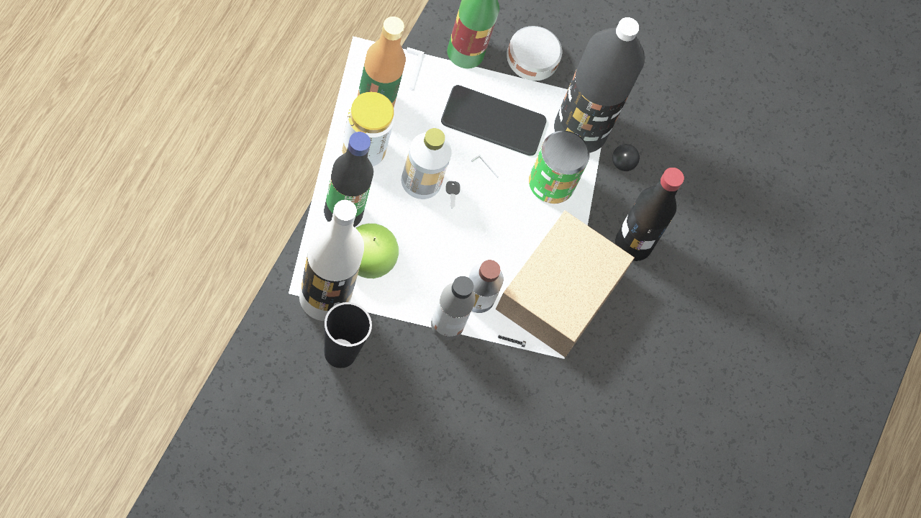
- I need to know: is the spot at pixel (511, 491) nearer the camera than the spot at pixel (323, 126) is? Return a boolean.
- True
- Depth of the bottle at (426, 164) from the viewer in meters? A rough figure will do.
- 2.6 m
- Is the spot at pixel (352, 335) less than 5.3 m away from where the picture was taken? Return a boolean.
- True
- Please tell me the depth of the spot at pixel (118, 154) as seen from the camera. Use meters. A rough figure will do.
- 3.6 m
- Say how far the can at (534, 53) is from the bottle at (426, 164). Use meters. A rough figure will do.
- 0.3 m
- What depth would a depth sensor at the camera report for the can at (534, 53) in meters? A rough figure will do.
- 2.8 m
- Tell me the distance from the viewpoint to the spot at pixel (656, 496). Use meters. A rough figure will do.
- 2.6 m
